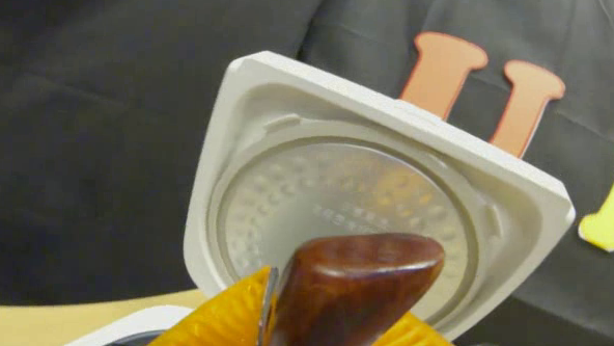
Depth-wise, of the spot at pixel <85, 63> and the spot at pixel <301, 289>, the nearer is the spot at pixel <301, 289>.
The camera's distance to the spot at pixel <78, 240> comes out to 735 mm.
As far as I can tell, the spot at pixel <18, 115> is 548 mm from the camera.
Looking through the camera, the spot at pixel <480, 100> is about 558 mm away.
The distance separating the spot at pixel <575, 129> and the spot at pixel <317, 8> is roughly 617 mm.
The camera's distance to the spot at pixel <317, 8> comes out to 666 mm.
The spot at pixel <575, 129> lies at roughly 483 mm from the camera.
